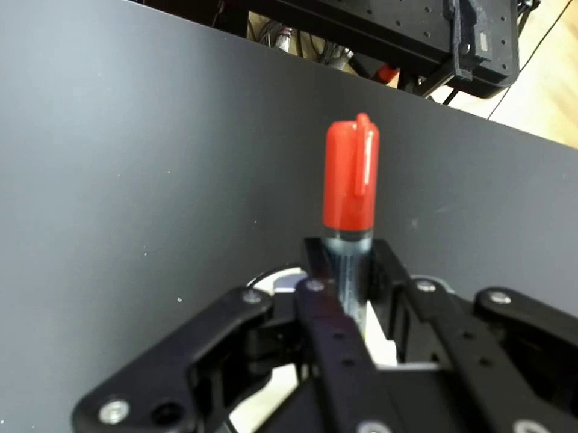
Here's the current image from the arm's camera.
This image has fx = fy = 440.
- Estimate, in the real 3D scene, the distance from the point at (256, 297) to the point at (337, 234).
1) 2.3 cm
2) 1.1 cm
3) 5.0 cm
- 3
- At what distance from the camera does the point at (281, 79) appear?
1) 167.6 cm
2) 35.0 cm
3) 366.9 cm
4) 76.6 cm
- 2
- The point at (76, 304) or the red-capped marker at (350, 216): which one is nearer the camera?
1) the point at (76, 304)
2) the red-capped marker at (350, 216)
- 2
- So how far away from us is the point at (256, 297) in this picture?
1) 20.4 cm
2) 7.0 cm
3) 11.9 cm
- 3
- Estimate how far from the lens the point at (191, 27) is.
1) 33.3 cm
2) 55.6 cm
- 1
- Estimate depth: the point at (337, 234).
1) 15.9 cm
2) 23.7 cm
- 1
